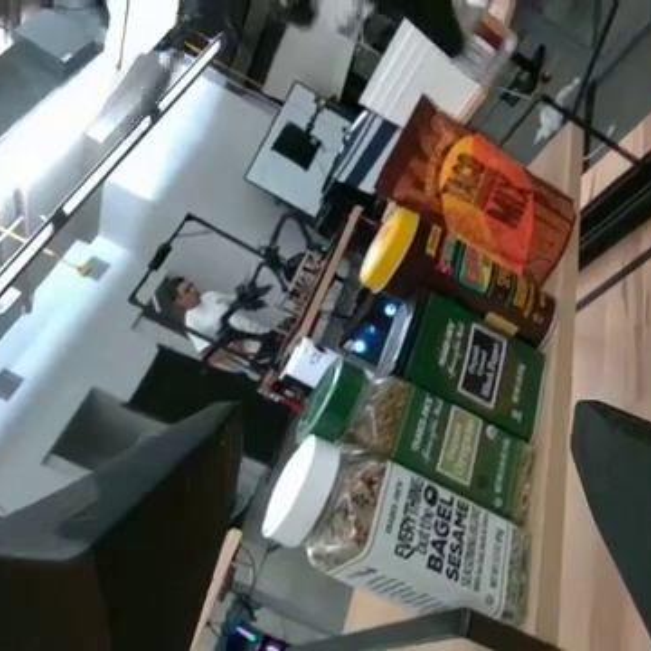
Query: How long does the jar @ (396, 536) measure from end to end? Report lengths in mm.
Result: 112 mm
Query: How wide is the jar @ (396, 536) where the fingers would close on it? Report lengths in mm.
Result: 50 mm
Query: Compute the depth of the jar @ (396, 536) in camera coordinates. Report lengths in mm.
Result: 226 mm
